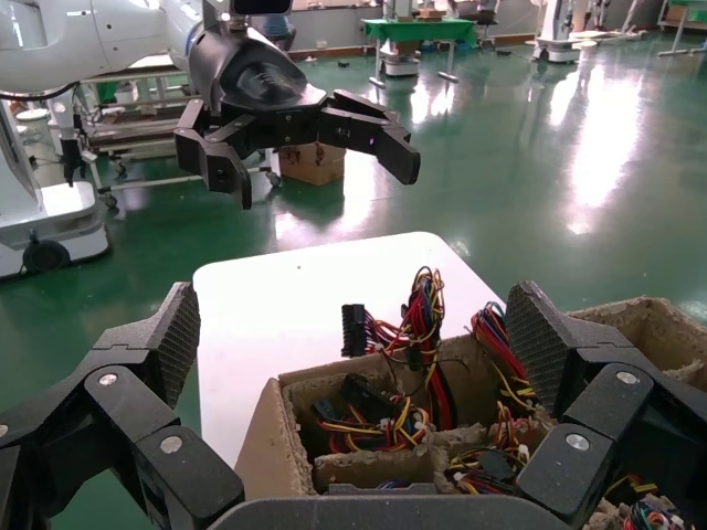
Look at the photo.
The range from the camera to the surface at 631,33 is 709.3 cm.
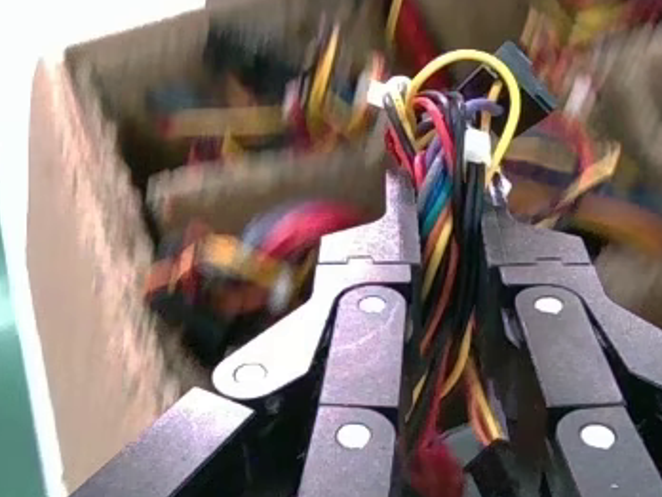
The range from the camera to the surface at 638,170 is 29.9 cm.
